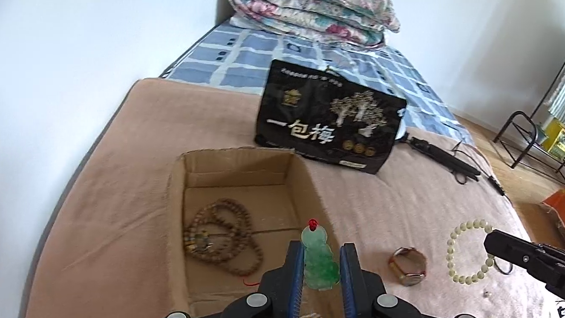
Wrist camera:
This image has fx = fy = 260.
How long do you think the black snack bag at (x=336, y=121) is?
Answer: 23.0 cm.
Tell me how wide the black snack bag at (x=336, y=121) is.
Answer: 14.4 cm.
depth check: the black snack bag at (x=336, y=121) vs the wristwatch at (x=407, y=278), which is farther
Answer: The black snack bag.
